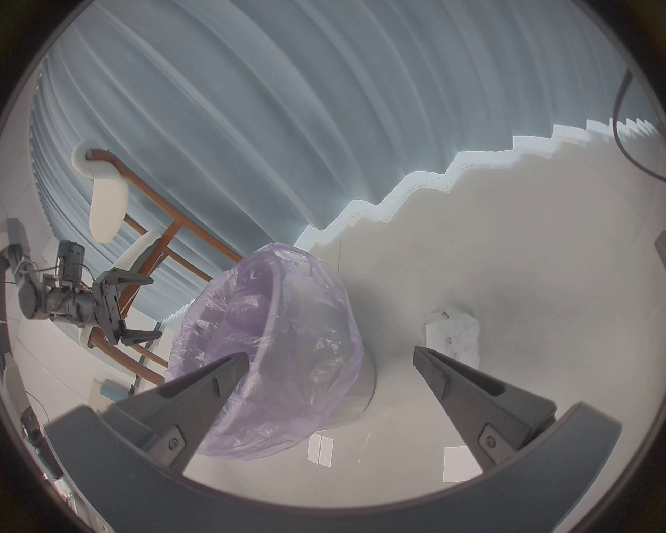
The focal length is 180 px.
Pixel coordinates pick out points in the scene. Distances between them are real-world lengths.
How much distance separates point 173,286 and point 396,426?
5.180ft

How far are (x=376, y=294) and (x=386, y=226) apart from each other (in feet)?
0.70

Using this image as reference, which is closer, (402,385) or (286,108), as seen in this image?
(402,385)

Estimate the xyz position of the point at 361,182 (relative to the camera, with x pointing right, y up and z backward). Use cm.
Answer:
(8.3, 24.2, -48.3)

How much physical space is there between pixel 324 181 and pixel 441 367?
0.58 m

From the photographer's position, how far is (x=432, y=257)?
34.0cm

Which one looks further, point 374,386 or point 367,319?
point 367,319

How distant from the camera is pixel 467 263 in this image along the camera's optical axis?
285 mm

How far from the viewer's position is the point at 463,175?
412 mm

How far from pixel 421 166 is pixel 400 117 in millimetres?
161

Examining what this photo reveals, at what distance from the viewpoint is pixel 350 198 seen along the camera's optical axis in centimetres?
60.5

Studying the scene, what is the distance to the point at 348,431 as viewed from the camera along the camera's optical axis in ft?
0.75

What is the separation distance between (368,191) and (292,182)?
0.743ft

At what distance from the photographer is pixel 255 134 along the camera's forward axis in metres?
0.39

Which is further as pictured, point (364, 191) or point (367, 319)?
point (364, 191)

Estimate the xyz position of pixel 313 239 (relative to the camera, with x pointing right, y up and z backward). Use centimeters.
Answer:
(-7.3, 10.4, -67.2)

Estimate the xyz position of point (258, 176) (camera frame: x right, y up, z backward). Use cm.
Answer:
(-25.5, 30.9, -54.8)

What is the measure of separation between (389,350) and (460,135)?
0.61m

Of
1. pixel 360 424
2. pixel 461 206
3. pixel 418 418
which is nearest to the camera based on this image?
pixel 418 418

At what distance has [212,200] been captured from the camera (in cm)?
58.9

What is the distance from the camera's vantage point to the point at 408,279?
347 millimetres

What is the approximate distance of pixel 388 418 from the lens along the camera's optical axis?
21.4 cm

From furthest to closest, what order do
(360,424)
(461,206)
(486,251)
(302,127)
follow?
(302,127), (461,206), (486,251), (360,424)
